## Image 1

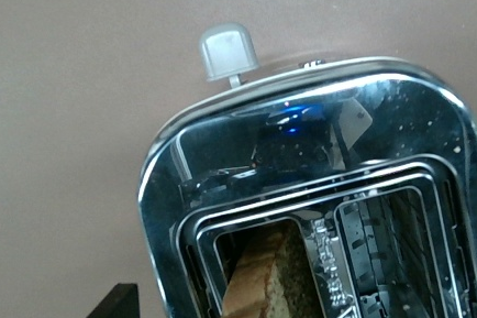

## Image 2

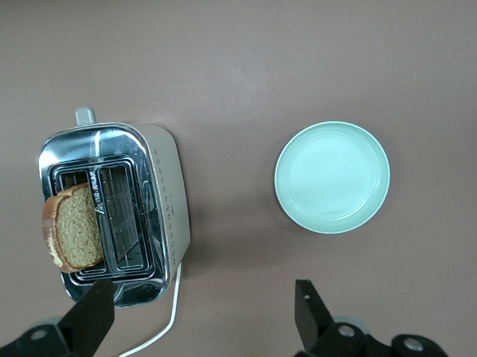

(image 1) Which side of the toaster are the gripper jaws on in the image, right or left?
left
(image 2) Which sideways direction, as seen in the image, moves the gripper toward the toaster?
left
